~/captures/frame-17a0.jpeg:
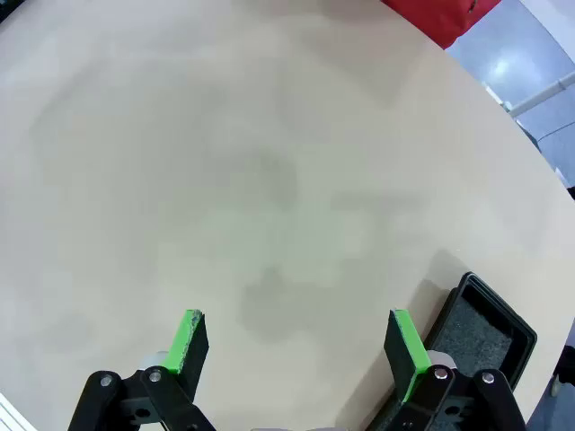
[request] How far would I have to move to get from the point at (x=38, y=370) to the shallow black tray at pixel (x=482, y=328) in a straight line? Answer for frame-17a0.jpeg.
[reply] 41.3 cm
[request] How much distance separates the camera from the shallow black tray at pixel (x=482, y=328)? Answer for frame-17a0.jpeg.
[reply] 26.0 cm
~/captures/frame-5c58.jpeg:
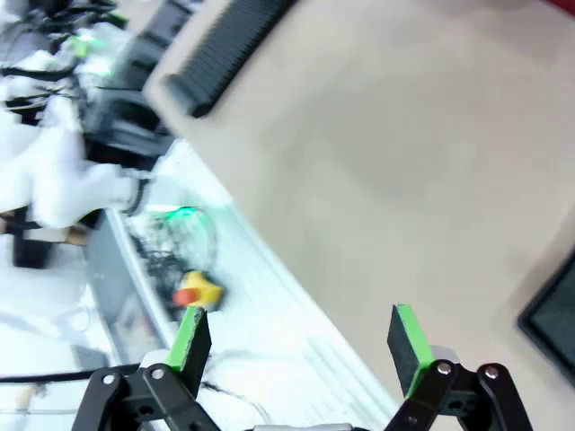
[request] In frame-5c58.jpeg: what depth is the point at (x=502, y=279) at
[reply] 31.5 cm
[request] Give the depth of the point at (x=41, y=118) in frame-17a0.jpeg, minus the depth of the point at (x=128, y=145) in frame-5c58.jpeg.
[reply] -165.0 cm
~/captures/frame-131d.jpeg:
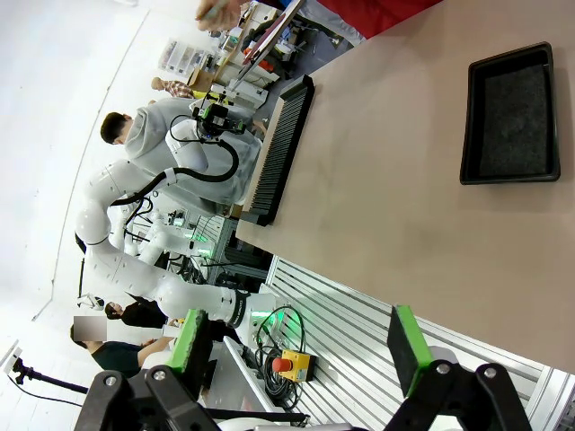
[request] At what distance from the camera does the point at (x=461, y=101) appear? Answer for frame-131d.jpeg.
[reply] 42.5 cm
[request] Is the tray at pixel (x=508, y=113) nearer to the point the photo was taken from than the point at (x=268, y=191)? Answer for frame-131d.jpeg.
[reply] yes
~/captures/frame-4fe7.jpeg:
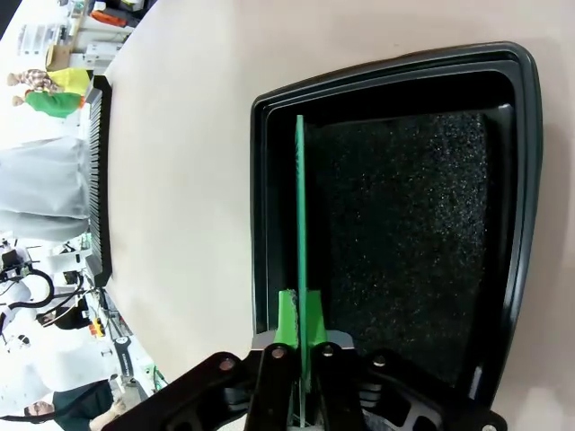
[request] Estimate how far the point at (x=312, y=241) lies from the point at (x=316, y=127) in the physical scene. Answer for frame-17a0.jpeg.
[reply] 10.0 cm
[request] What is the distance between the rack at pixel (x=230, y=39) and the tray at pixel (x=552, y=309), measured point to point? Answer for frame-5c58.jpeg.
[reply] 71.1 cm
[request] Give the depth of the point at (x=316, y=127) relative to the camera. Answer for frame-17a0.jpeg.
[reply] 27.7 cm
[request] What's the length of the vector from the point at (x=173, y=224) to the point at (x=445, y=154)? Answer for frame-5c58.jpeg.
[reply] 71.3 cm
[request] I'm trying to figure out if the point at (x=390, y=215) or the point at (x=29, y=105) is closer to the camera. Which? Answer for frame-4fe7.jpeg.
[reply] the point at (x=390, y=215)
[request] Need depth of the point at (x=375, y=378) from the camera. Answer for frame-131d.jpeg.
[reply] 60.9 cm
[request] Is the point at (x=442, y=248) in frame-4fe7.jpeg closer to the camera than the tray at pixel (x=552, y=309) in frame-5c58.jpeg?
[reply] yes
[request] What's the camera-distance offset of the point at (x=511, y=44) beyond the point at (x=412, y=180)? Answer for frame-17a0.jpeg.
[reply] 100.4 cm
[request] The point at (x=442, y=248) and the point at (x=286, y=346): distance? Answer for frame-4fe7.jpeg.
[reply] 7.0 cm
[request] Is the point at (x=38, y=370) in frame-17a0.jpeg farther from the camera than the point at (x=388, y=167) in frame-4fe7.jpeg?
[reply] yes
